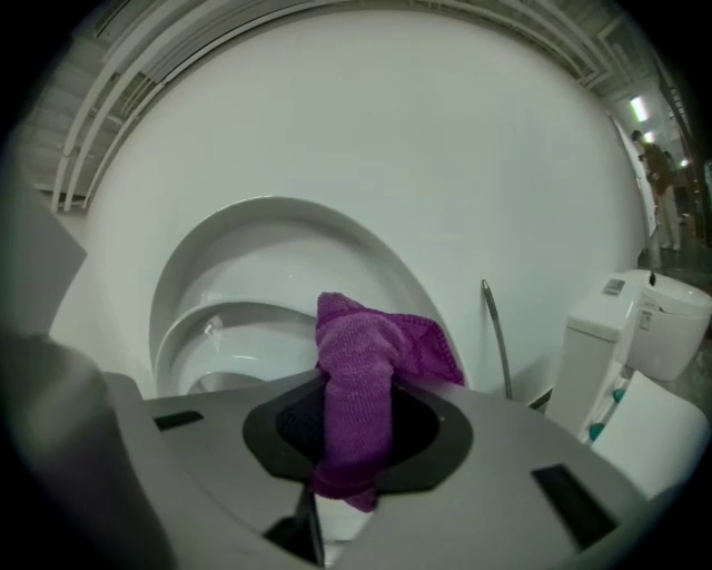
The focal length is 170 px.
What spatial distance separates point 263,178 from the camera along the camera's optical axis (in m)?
0.288

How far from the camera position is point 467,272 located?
422 millimetres

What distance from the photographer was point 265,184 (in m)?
0.290

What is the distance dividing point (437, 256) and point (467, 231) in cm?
13.1

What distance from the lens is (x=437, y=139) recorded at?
0.375 metres

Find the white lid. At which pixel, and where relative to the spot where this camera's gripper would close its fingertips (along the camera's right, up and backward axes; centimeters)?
[263,223], offset (-9.4, 11.9, -5.0)

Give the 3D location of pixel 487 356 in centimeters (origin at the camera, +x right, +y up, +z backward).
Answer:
(42.5, -23.6, -45.2)

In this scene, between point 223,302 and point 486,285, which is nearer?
point 223,302

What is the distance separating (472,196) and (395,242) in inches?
11.62

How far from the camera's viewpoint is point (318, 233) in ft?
0.535

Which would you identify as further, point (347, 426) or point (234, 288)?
point (234, 288)

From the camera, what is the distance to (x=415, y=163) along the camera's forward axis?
1.169 ft

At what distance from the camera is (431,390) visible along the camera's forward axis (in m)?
0.068

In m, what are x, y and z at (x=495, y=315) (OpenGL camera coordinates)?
(0.406, -0.090, -0.417)

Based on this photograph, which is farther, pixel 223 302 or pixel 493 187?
pixel 493 187

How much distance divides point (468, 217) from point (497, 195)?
0.488 ft

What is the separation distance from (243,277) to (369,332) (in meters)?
0.157

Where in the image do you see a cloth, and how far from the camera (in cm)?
[362,372], 7.7 cm

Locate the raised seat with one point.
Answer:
(207, 324)

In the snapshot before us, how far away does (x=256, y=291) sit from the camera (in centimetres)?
16.1

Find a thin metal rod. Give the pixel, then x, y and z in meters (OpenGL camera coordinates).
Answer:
(498, 334), at (0.428, -0.151, -0.417)
